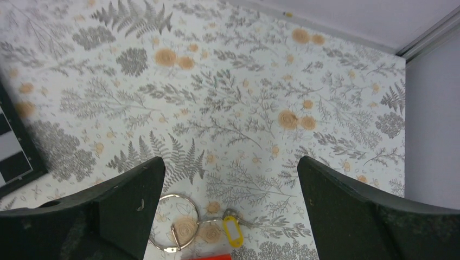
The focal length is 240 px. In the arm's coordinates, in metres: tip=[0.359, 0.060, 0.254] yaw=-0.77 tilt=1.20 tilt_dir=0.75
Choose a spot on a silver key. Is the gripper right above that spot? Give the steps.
Silver key: pixel (230, 212)
Spot straight below the gripper: (212, 192)
Error right in the image ≈ 0.031 m
Error up in the image ≈ -0.032 m
Image right, in the arm's axes = (cos(yaw), sin(yaw)) = (cos(-0.77), sin(-0.77)) = (0.718, -0.696)
Image up, in the arm's axes = (-sin(yaw), cos(yaw)) = (0.696, 0.718)
Move = error right * image right + error up * image up = 0.031 * (0.718, -0.696) + (-0.032) * (0.696, 0.718) = (0.000, -0.045) m
New position = tip + move = (0.359, 0.060) + (0.000, -0.045) = (0.359, 0.015) m
Distance to move = sqrt(0.000^2 + (-0.045)^2) = 0.045 m
Lined up (within 0.02 m)? 0.045 >= 0.02, so no
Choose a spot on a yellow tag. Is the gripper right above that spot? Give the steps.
Yellow tag: pixel (232, 229)
Spot straight below the gripper: (212, 192)
Error right in the image ≈ 0.032 m
Error up in the image ≈ -0.058 m
Image right, in the arm's axes = (cos(yaw), sin(yaw)) = (cos(-0.77), sin(-0.77)) = (0.718, -0.696)
Image up, in the arm's axes = (-sin(yaw), cos(yaw)) = (0.696, 0.718)
Move = error right * image right + error up * image up = 0.032 * (0.718, -0.696) + (-0.058) * (0.696, 0.718) = (-0.017, -0.064) m
New position = tip + move = (0.359, 0.060) + (-0.017, -0.064) = (0.342, -0.004) m
Distance to move = sqrt((-0.017)^2 + (-0.064)^2) = 0.066 m
Lined up (within 0.02 m)? 0.066 >= 0.02, so no
